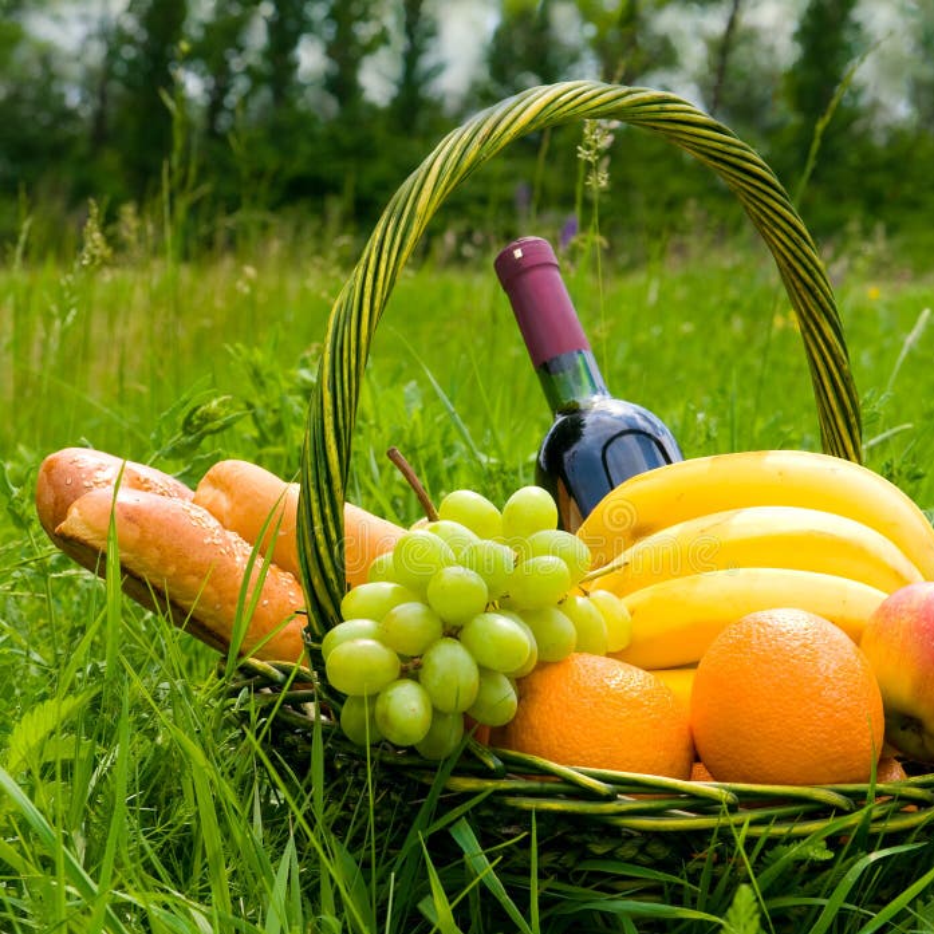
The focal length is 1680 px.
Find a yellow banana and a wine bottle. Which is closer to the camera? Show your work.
Yellow banana: at (760, 491), depth ≈ 82.4 cm
Wine bottle: at (575, 390), depth ≈ 91.2 cm
Compare the depths: 82.4 < 91.2
Closer to the camera: yellow banana
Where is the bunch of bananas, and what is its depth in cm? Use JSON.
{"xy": [752, 547], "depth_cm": 79.0}
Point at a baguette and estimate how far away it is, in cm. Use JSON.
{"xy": [189, 570], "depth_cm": 78.3}
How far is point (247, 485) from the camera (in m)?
0.848
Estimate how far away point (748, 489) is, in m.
0.825
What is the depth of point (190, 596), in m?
0.789
